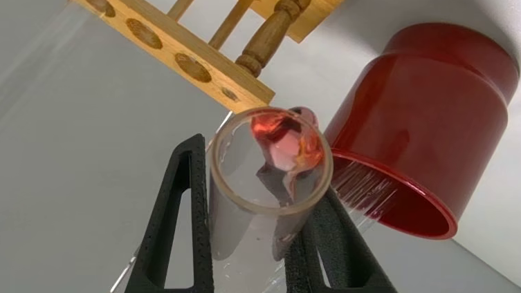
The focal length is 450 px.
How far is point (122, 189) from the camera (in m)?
0.42
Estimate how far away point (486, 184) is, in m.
0.34
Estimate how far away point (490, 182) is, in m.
0.33
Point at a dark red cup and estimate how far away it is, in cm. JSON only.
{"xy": [418, 124], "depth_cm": 20.3}
